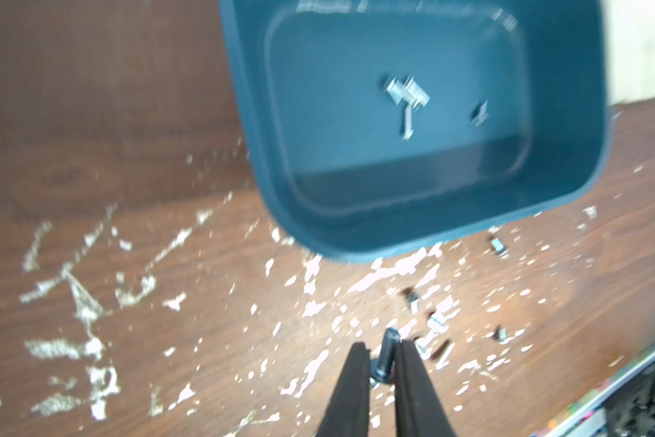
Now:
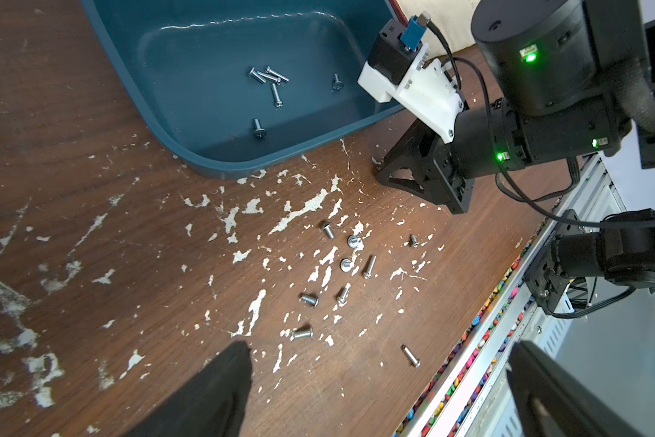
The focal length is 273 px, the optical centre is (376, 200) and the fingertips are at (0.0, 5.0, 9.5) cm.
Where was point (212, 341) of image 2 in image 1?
[262, 393]
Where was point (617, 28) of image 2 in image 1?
out of view
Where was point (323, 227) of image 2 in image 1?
[407, 295]
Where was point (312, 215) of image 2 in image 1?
[399, 279]
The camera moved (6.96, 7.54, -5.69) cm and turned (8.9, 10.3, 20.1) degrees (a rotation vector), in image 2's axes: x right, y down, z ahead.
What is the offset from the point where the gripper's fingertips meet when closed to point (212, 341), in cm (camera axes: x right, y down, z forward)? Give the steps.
Match in image 1: (262, 393)
Lens distortion: small
Without the rotation = (262, 393) rotated by (-8.9, -10.3, -20.1) degrees = (280, 531)
Shift in y = 531 − 341 = 190 px
Pixels from centre = 531 − 200 = 331 px
Depth = (focal length × move down − pixels from centre × move ahead) / shift = (273 × 7.54 − 331 × (-5.69)) / 190 = (2058.42 − (-1883.39)) / 190 = 3941.81 / 190 = 20.7 cm
Right of the camera ≈ -12.5 cm
Down from the camera ≈ 10.0 cm
From the fingertips = (right, down, depth) − fingertips = (-12.5, 10.0, 20.7) − (0.0, 5.0, 9.5) = (-12.5, 5.0, 11.2) cm
Would closing now pinch that exact spot? no
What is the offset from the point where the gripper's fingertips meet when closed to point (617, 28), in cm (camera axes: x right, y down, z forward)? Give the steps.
Match in image 1: out of view, so can't triangulate
Depth ≈ 11.9 cm
Right of the camera ≈ 10.5 cm
Down from the camera ≈ -7.1 cm
From the fingertips = (right, down, depth) − fingertips = (10.5, -7.1, 11.9) − (0.0, 5.0, 9.5) = (10.5, -12.1, 2.4) cm
Would closing now pinch that exact spot? no
